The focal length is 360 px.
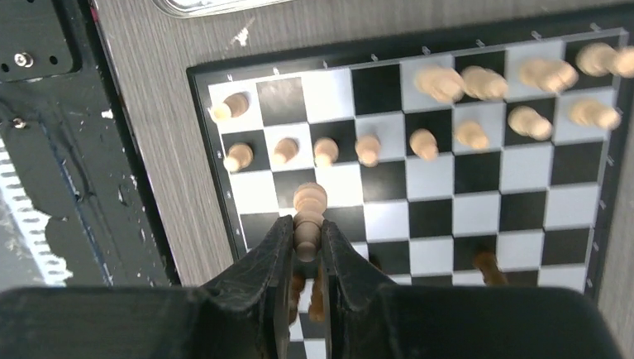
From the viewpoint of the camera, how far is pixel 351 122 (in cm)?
24.0

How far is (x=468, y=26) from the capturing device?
8.82 inches

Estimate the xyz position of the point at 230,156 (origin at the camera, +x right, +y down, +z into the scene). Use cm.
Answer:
(-5.6, -1.5, 23.2)

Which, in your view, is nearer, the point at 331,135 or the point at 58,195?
the point at 331,135

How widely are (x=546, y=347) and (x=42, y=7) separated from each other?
0.322 m

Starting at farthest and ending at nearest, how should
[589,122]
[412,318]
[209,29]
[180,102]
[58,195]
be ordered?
[58,195]
[180,102]
[209,29]
[589,122]
[412,318]

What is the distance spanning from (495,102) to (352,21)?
10.6 cm

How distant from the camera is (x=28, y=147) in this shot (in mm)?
285

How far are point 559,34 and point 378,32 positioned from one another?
0.105 m

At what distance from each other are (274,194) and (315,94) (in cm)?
7.9

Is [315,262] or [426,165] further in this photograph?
[315,262]

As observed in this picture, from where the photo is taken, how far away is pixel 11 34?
24.9 cm

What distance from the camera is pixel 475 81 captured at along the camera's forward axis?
206 mm

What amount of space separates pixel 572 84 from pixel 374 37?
12.5cm

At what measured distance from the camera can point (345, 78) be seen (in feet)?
0.759

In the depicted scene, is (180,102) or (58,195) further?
(58,195)

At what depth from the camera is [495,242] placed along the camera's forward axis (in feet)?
0.860

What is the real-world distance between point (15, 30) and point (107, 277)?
213 mm

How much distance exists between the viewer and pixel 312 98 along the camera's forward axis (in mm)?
238

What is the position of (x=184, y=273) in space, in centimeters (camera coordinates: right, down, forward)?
(-12.0, 8.5, 32.0)

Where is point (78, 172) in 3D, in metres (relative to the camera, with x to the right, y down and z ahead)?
(-0.198, -0.006, 0.293)

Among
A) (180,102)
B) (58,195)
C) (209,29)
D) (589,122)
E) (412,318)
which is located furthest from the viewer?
(58,195)

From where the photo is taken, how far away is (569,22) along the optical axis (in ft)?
0.688
